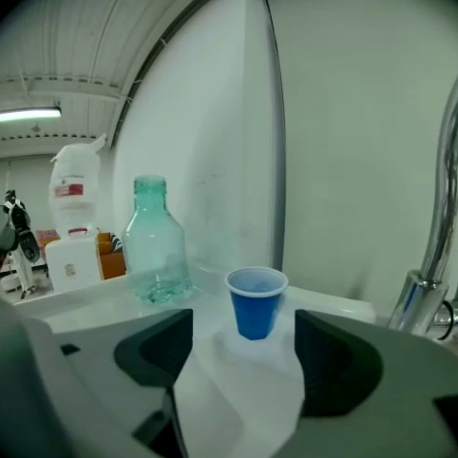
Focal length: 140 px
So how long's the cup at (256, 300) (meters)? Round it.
0.09 m

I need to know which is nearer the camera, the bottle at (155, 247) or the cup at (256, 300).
The cup

